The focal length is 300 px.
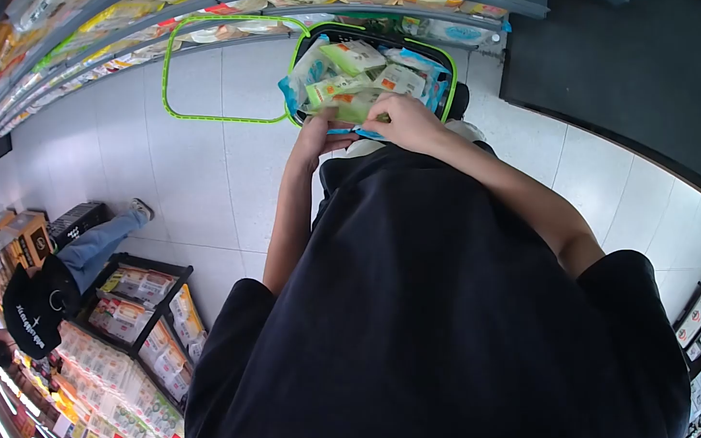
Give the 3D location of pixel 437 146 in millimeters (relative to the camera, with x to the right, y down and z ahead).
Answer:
(114, -97, 372)

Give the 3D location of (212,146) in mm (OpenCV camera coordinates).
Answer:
(-804, -415, 1545)

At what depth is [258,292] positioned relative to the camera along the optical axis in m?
0.359

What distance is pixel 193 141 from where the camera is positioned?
1.566m

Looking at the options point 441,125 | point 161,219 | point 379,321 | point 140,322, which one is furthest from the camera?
point 161,219

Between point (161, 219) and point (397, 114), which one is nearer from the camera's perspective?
point (397, 114)

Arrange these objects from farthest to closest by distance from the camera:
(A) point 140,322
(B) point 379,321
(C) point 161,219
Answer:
1. (C) point 161,219
2. (A) point 140,322
3. (B) point 379,321

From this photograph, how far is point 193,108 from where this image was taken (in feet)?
4.748

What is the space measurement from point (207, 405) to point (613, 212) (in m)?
2.175

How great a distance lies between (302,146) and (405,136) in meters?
0.154

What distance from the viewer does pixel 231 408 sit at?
0.619ft

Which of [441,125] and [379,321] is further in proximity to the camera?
[441,125]

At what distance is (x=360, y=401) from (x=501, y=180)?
0.304 meters

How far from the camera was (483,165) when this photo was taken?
13.74 inches

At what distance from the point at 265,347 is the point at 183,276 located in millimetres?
2136

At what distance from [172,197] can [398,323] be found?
205.0 centimetres

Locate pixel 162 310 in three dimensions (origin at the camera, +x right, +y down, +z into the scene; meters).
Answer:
(-1.316, 0.602, 1.666)

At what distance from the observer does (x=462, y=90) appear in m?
1.187

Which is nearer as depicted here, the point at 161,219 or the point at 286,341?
the point at 286,341

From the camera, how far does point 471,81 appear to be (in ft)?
3.960

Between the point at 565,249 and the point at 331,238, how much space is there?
0.944 feet

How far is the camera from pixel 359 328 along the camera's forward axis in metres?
0.215

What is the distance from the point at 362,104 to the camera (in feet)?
1.636
